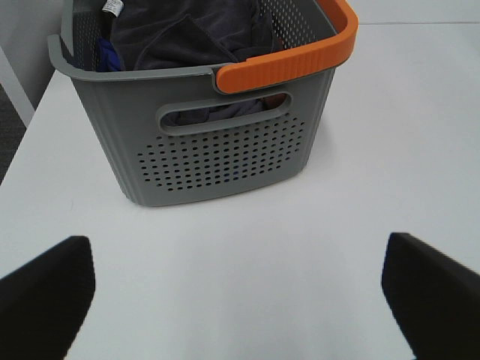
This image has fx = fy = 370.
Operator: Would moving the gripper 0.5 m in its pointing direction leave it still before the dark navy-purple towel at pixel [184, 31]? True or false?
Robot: false
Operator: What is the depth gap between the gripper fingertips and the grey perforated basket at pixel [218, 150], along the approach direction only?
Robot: 239 mm
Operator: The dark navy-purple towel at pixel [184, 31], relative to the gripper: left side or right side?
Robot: left
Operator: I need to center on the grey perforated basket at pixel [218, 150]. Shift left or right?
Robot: left
